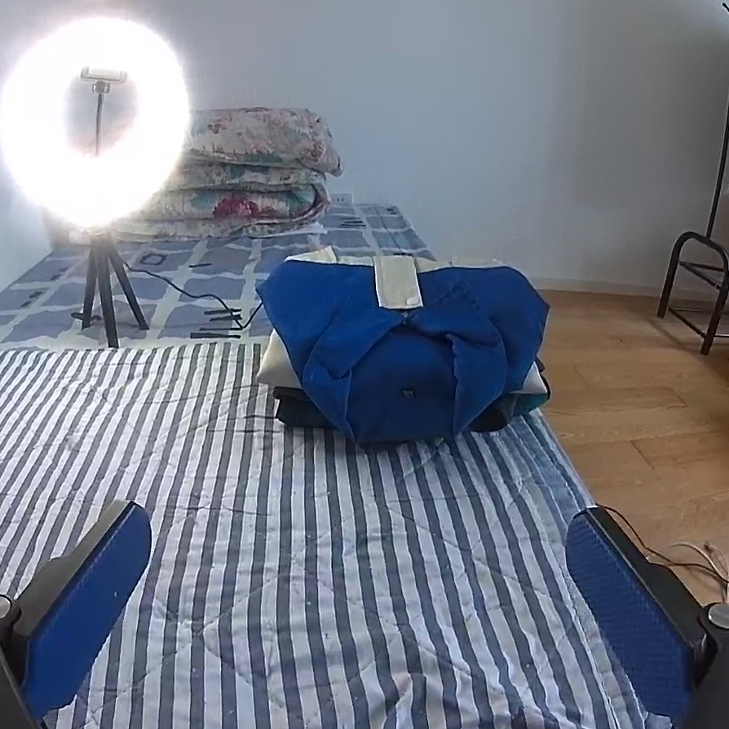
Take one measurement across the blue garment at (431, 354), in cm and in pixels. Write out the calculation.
Real size ≈ 25.8 cm
Edge pixels: (286, 349), (534, 358)
Size in pixels = √((534 − 286)² + (358 − 349)²) = 248 px
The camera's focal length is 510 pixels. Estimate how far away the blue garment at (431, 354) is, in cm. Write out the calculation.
Distance = focal length × real size / size in pixels = 510 × 25.8 / 248 = 53.1 cm
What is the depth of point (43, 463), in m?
0.49
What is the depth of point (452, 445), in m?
0.54
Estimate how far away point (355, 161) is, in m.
1.82
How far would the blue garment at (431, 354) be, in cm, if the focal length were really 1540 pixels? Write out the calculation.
Distance = focal length × real size / size in pixels = 1540 × 25.8 / 248 = 160.2 cm
